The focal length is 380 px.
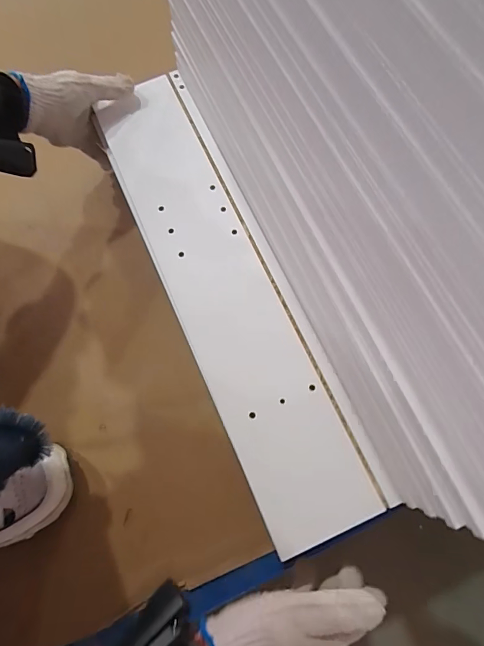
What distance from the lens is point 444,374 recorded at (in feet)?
0.690

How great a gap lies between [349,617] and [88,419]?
344 mm

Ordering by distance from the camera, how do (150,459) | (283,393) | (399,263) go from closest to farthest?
(399,263) → (283,393) → (150,459)

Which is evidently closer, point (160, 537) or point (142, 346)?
point (160, 537)

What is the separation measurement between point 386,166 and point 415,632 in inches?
24.83

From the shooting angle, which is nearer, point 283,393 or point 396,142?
point 396,142

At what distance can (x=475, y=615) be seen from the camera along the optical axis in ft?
1.715

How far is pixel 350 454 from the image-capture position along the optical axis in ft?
1.156

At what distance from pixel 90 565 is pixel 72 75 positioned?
21.59 inches

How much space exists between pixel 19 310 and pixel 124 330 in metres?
0.149

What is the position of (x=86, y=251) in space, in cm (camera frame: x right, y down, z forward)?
(-21.6, -9.9, 52.5)

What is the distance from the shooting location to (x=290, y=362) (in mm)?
379

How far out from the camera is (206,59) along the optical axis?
1.239 feet

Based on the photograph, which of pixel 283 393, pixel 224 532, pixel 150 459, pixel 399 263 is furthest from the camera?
pixel 150 459

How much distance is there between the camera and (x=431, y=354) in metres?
0.212

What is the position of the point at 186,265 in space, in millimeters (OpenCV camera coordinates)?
(-61, -64, 418)

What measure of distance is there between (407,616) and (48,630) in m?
0.465

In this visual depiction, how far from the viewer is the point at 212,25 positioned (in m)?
0.323

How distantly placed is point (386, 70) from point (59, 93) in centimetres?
39.9

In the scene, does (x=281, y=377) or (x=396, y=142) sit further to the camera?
(x=281, y=377)

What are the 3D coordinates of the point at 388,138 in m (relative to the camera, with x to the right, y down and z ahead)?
(0.067, -0.084, 0.172)

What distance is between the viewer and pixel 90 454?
1.505ft

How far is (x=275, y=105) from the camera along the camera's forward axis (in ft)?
0.883
